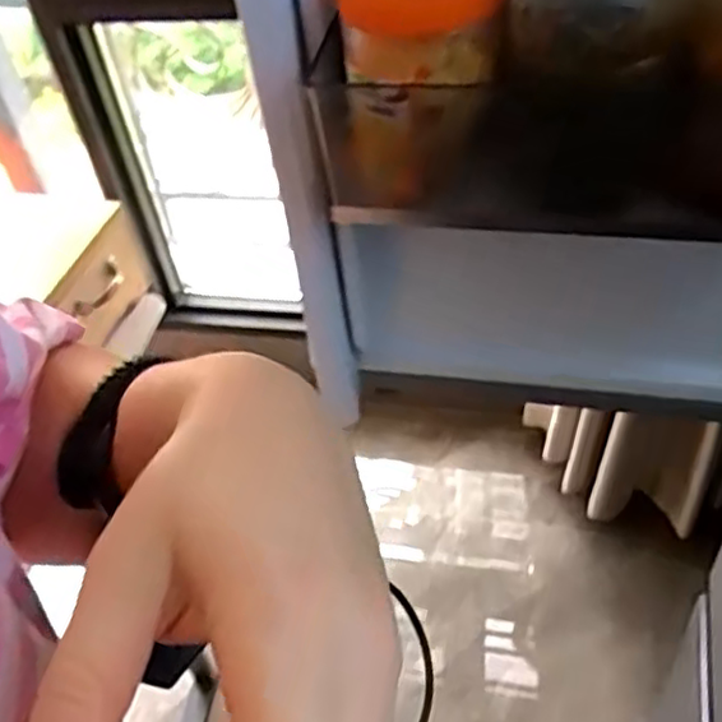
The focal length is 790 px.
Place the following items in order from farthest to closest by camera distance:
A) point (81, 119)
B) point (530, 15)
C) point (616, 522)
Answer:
point (616, 522)
point (81, 119)
point (530, 15)

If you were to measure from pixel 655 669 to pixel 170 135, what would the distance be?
4.544 feet

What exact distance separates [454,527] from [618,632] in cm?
36.4

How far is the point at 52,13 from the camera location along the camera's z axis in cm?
123.1

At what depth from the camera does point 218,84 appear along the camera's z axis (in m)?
1.476

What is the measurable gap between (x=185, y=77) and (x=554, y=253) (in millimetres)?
1241

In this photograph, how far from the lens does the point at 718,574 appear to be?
3.317 feet

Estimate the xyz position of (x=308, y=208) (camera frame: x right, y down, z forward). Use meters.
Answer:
(-0.035, -0.100, 0.513)

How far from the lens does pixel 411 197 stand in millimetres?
436

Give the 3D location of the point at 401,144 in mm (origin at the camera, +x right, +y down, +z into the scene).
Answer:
(21, -115, 414)

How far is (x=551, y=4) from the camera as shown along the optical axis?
0.356 meters

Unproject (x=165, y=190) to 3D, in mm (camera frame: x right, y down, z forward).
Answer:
(-443, -386, 1773)

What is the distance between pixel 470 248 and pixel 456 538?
1287 mm

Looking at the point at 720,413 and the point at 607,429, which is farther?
the point at 607,429

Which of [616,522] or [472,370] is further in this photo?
[616,522]

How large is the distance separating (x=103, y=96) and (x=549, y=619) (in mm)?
1280

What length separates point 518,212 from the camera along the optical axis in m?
0.428

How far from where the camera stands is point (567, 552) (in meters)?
1.575

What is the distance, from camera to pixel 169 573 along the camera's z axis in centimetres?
17.9

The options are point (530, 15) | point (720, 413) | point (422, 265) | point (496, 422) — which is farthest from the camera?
point (496, 422)

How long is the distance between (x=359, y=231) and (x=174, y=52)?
1118 millimetres

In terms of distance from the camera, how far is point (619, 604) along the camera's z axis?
148.8cm

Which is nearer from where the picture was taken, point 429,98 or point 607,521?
point 429,98
